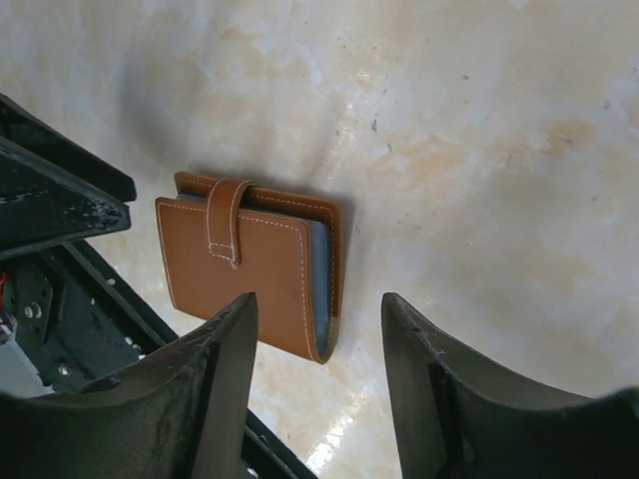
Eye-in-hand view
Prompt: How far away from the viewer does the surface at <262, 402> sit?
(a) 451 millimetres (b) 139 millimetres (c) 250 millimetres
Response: c

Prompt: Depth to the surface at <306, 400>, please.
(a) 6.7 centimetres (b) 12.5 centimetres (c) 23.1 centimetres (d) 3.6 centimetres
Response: c

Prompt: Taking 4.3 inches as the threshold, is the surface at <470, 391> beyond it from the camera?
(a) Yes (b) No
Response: b

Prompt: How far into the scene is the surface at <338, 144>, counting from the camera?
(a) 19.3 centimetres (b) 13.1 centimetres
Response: a

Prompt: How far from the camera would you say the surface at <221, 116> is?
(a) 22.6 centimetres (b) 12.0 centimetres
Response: a

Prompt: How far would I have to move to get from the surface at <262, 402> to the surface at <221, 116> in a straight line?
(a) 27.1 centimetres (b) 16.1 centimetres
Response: b

